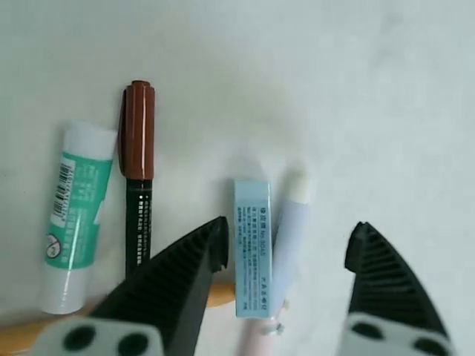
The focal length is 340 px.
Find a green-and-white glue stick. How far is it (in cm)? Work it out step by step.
Location: (75, 215)
Edges: (59, 313), (92, 124)
Size in the image = √((92 - 59)² + (313 - 124)²) = 192 px
Physical size ≈ 8.4 cm
Depth = focal length · physical size / size in the image = 340 · 8.4 / 192 = 14.9 cm
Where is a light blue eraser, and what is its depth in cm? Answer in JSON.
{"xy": [252, 245], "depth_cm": 14.9}
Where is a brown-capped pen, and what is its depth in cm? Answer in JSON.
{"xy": [136, 170], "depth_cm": 14.3}
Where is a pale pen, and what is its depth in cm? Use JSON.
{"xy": [291, 215], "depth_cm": 17.4}
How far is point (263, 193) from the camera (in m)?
0.150
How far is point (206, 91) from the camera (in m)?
0.158
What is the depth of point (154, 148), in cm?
15.1
